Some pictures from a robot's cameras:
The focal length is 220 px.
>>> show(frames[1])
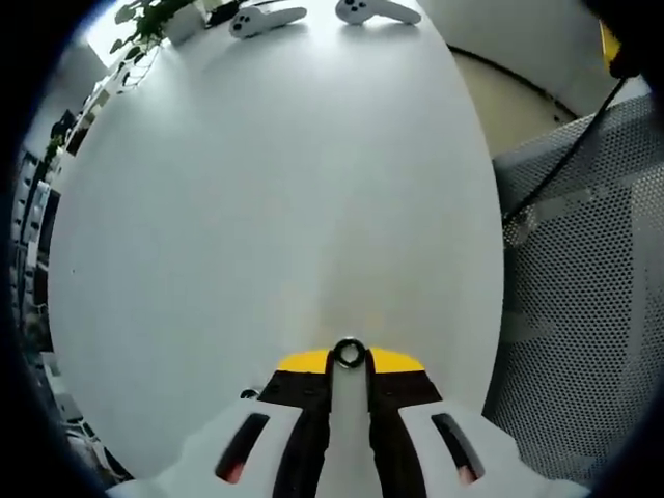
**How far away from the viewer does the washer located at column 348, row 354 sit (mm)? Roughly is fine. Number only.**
121

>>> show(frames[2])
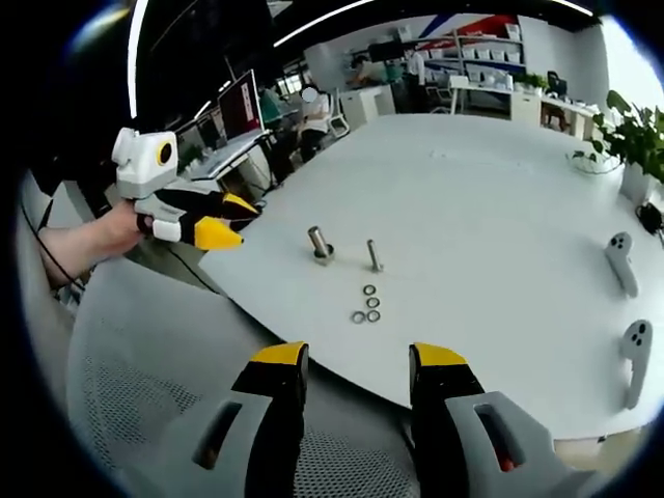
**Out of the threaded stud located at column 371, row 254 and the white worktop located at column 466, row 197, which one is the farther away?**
white worktop

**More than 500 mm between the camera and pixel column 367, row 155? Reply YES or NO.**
YES

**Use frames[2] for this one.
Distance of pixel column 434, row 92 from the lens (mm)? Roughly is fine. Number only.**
3145

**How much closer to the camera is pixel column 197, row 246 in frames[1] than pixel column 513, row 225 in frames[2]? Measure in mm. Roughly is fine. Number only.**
160

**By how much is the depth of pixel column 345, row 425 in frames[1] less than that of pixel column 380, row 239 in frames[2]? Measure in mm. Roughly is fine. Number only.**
255

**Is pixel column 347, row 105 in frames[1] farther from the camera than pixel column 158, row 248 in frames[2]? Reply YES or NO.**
NO

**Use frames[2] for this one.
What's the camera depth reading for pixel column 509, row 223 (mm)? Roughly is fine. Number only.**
304

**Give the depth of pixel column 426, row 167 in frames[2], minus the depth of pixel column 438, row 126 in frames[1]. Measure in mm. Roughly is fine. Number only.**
358

